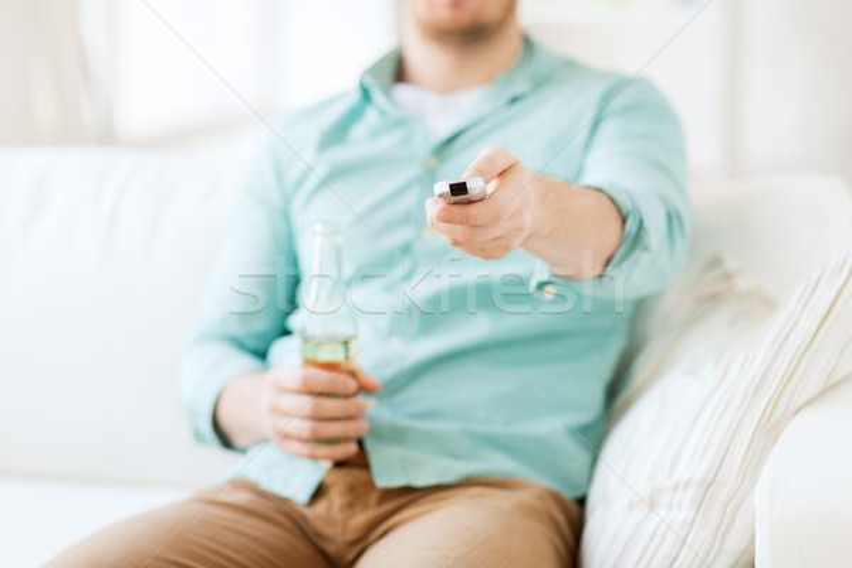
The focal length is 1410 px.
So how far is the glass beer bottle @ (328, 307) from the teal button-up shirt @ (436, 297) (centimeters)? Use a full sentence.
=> In the real scene, the glass beer bottle @ (328, 307) and the teal button-up shirt @ (436, 297) are separated by 12 cm, point to point.
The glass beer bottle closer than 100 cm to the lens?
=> no
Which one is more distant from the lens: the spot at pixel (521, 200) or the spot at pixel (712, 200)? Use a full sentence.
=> Between the spot at pixel (521, 200) and the spot at pixel (712, 200), the greater distance from the camera belongs to the spot at pixel (712, 200).
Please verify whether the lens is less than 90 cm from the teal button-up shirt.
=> no
